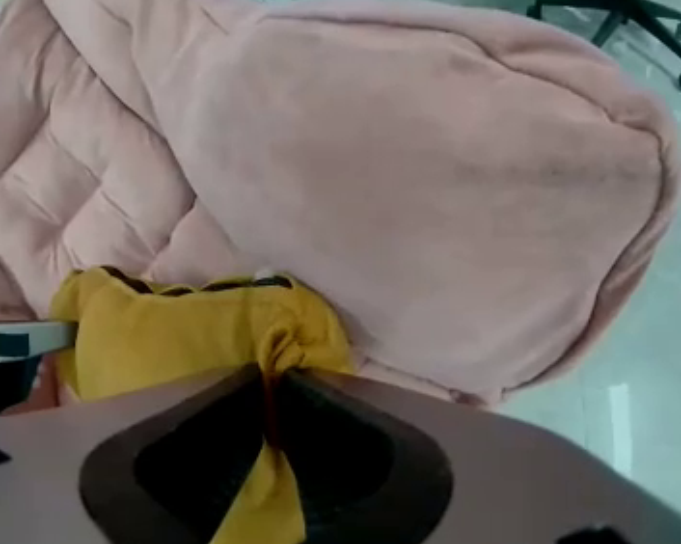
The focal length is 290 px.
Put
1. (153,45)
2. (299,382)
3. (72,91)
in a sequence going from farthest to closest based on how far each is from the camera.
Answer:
(72,91)
(153,45)
(299,382)

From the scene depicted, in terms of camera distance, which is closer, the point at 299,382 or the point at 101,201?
the point at 299,382

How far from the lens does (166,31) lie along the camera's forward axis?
162 millimetres

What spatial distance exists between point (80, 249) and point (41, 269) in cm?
7.5

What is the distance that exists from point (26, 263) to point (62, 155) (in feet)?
0.585

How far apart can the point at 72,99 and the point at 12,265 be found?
0.900 feet

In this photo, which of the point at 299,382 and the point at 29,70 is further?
the point at 29,70

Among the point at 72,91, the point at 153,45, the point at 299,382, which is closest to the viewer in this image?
the point at 299,382

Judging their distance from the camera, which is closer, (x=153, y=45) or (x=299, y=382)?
(x=299, y=382)

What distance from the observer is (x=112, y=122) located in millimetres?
278

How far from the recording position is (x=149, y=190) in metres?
0.313

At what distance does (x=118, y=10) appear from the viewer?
17.1 cm

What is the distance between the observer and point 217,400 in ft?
0.265

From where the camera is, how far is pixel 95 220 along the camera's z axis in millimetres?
319

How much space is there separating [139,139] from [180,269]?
0.601ft

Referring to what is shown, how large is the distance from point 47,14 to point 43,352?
0.480 m

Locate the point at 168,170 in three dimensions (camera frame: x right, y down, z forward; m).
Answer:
(-0.215, -0.126, 0.310)

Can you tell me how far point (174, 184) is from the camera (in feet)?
1.038

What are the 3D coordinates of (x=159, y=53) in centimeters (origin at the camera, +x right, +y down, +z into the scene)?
(-15.1, -18.9, 17.6)

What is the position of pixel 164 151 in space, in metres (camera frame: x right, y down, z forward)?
(-0.221, -0.151, 0.304)

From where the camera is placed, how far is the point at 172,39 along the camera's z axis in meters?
0.162

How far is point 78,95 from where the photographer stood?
0.253 meters

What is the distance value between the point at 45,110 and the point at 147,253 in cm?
27.9
